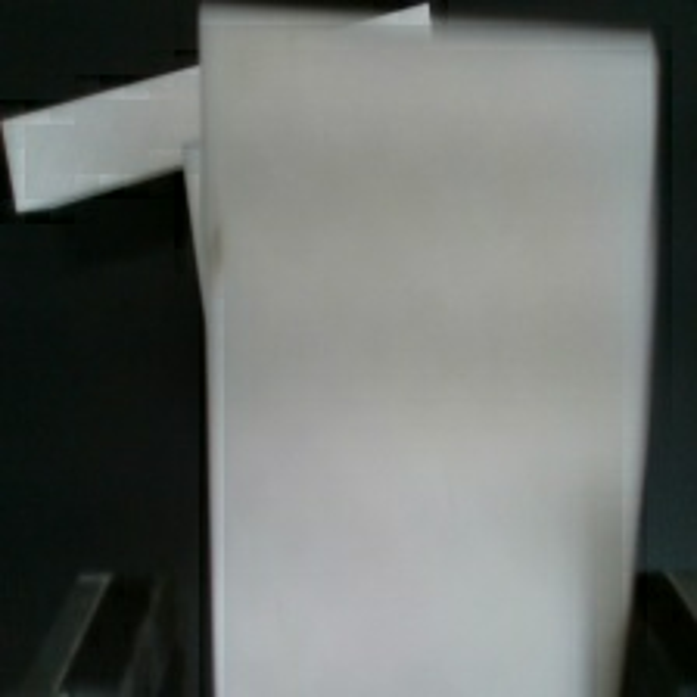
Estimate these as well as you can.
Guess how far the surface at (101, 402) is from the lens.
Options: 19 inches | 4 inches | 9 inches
9 inches
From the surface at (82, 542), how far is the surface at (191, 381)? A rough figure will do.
3 inches
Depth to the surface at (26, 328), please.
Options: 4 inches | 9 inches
9 inches
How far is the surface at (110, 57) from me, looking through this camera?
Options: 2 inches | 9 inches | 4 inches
9 inches
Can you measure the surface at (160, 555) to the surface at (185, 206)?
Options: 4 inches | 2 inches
4 inches
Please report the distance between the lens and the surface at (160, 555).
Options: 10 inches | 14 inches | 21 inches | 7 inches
10 inches
